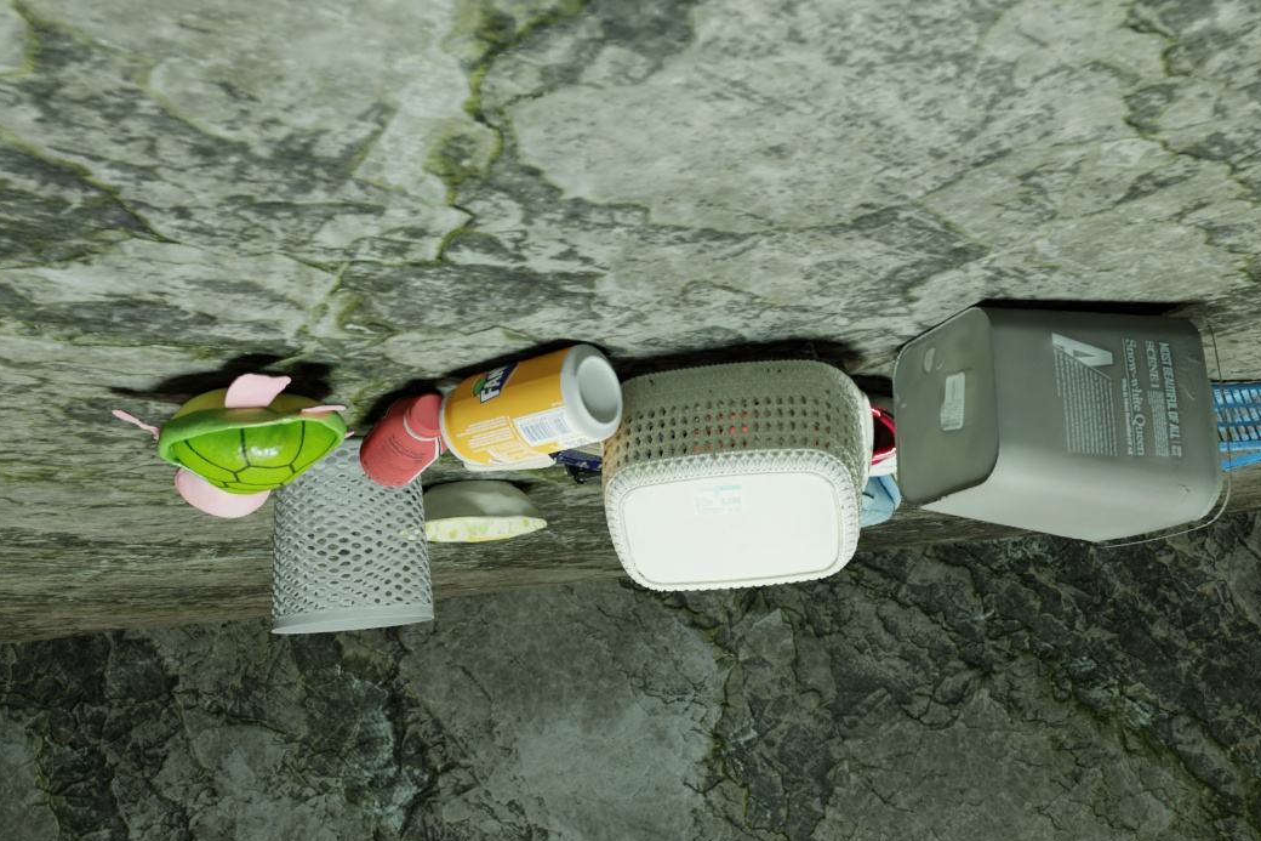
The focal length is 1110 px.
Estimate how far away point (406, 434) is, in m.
0.98
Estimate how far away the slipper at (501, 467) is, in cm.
111.7
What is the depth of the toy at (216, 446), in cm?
91.7
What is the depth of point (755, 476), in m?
0.89
